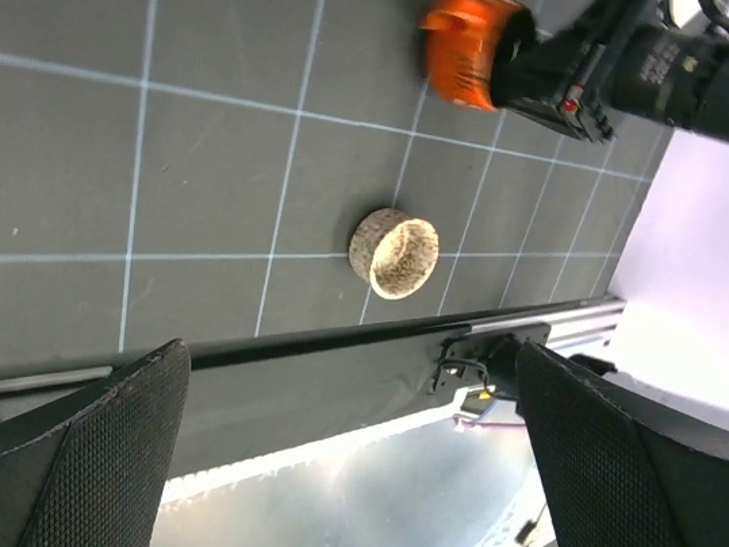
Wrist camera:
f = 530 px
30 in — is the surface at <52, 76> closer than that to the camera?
Yes
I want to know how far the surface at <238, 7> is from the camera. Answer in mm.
321 mm
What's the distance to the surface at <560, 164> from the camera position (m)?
0.583 m
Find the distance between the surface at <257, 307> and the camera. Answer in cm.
42.2 cm
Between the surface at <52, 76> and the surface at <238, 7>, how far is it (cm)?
11.3 cm
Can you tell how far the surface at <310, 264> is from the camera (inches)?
17.1 in
